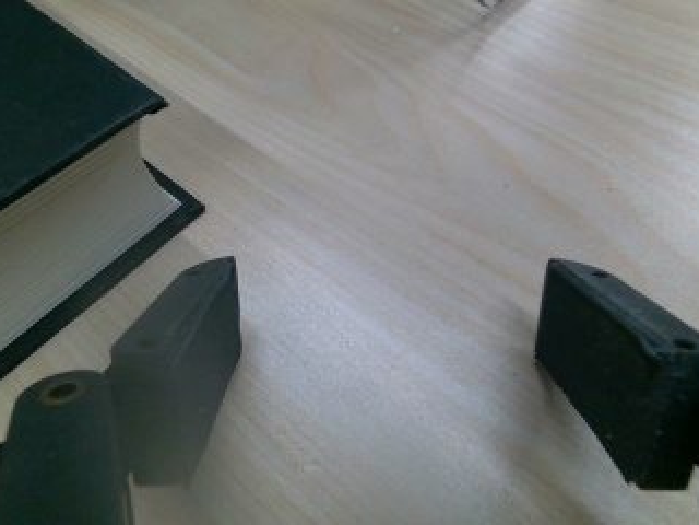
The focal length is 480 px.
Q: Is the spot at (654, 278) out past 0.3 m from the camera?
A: no
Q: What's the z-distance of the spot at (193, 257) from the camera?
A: It's about 0.118 m away.
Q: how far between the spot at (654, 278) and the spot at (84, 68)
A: Approximately 0.136 m.
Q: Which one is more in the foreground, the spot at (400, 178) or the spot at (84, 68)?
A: The spot at (84, 68).
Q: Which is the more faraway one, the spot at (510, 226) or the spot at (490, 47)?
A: I'd go with the spot at (490, 47).
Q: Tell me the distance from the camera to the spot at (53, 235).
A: Maybe 0.098 m.
